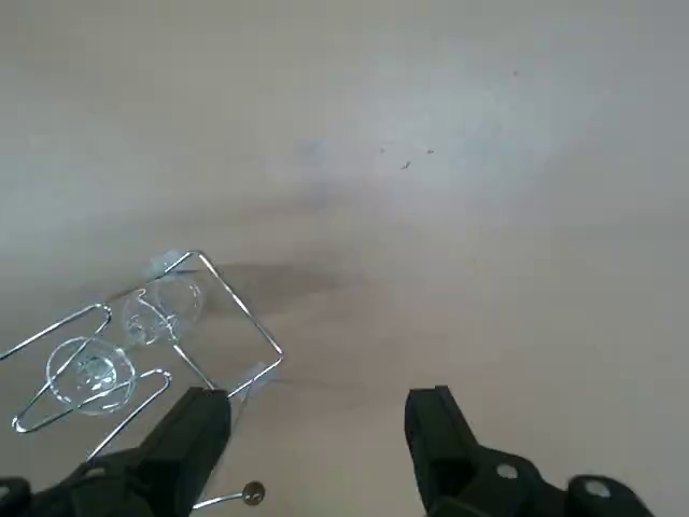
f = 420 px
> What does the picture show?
A bent metal wire rack with clear suction cups lies on a plain, pale surface near two black gripper fingers.
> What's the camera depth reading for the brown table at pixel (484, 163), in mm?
539 mm
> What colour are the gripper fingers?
The gripper fingers are black.
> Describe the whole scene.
A smooth, pale beige-grey surface fills the view, with a few tiny dark specks on it. On the left is a shiny wire object with clear round suction cups. Two dark gripper fingers reach in from the bottom edge, one of them close to the wire object.
